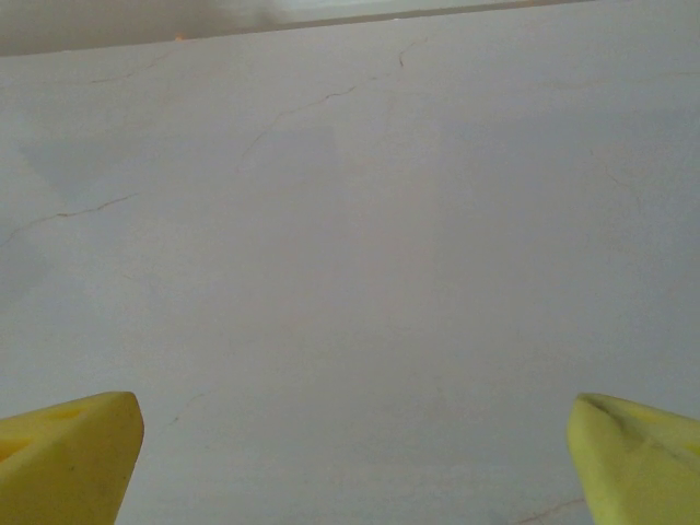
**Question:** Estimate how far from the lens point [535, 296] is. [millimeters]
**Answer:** 184 millimeters

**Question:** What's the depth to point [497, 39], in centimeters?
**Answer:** 32.4 centimeters

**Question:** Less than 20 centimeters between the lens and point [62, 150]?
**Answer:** nope

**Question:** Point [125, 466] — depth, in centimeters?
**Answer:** 9.0 centimeters

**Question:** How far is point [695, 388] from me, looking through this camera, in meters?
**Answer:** 0.153 meters

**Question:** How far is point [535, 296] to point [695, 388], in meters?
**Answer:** 0.062 meters

